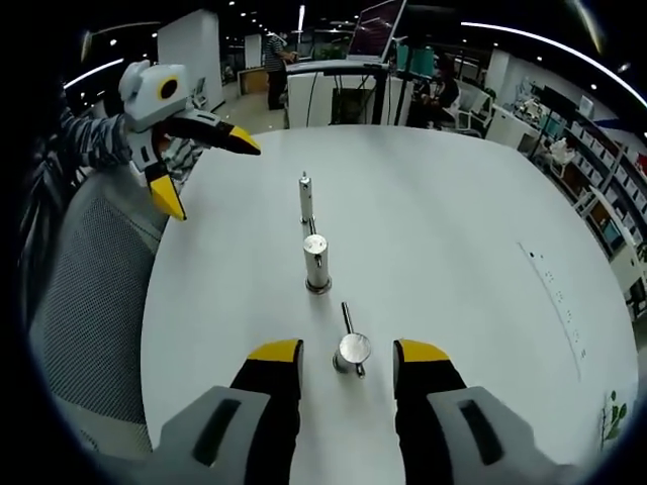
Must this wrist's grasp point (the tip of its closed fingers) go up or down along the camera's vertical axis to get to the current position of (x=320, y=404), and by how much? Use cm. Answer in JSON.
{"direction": "down", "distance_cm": 7.1}

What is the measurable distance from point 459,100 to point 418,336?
8.115 ft

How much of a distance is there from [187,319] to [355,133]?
0.500 m

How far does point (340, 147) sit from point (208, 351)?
1.387 feet

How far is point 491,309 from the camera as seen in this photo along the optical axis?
0.201 metres

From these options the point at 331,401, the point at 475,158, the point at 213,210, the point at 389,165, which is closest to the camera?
the point at 331,401

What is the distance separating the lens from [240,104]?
3336mm

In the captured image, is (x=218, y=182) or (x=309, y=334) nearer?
(x=309, y=334)

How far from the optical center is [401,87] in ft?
4.363

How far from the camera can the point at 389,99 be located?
155.7 centimetres

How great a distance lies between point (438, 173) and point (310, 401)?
427 millimetres

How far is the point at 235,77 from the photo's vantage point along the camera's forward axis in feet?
11.689

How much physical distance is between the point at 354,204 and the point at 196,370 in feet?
0.934

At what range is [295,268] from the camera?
0.230m

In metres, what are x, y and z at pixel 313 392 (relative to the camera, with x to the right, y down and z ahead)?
(-0.020, 0.124, 0.152)

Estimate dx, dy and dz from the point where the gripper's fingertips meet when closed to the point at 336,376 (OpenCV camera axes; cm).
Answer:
(-0.5, 5.1, 3.7)

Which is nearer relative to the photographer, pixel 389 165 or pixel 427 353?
pixel 427 353

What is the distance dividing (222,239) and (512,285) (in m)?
0.398

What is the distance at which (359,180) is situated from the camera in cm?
33.9

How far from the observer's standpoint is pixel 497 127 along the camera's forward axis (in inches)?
79.76

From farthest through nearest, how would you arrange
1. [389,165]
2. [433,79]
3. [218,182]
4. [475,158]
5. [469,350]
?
[433,79] → [475,158] → [389,165] → [218,182] → [469,350]

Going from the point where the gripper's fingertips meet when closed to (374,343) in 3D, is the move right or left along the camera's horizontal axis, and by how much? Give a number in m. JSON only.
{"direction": "right", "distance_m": 0.031}

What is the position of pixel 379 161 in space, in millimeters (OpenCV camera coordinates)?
(82, -167, 385)

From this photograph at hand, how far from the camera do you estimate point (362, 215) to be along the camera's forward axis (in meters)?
0.286

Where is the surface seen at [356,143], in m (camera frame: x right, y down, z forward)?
(0.042, -0.226, 0.428)

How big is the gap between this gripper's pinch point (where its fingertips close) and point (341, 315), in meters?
0.074

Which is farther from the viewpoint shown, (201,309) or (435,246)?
(435,246)
